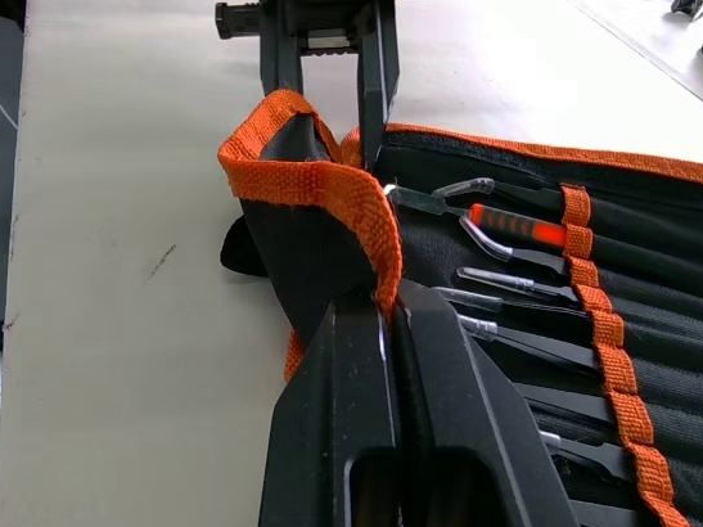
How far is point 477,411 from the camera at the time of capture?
0.061 metres

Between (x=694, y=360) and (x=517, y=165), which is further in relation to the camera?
(x=517, y=165)

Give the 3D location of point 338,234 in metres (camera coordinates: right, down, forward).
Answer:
(-0.003, -0.006, 0.114)

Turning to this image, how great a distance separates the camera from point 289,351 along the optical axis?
0.139 metres

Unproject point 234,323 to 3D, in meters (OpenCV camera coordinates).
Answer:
(-0.033, 0.017, 0.143)

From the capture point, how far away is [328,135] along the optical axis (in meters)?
0.175

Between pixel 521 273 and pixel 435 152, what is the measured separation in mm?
58

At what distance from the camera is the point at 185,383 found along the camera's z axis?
5.08 inches

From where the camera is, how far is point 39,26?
0.741 ft

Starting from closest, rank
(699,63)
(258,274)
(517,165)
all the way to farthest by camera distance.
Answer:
(258,274), (517,165), (699,63)

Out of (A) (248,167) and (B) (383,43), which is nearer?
(A) (248,167)

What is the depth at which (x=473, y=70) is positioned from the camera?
0.883ft

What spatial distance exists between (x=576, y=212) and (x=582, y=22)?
0.228 m

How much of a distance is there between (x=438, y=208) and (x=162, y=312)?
107 mm

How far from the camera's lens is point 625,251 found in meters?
0.194

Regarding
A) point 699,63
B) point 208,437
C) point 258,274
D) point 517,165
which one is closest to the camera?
point 208,437

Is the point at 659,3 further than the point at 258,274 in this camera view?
Yes

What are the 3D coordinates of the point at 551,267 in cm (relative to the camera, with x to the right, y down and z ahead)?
(7.2, 0.2, 18.4)

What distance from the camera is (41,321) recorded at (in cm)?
13.4

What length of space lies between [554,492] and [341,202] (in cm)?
7.0

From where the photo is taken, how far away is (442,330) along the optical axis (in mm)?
72

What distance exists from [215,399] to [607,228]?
160 mm

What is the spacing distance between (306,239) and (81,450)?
71 mm
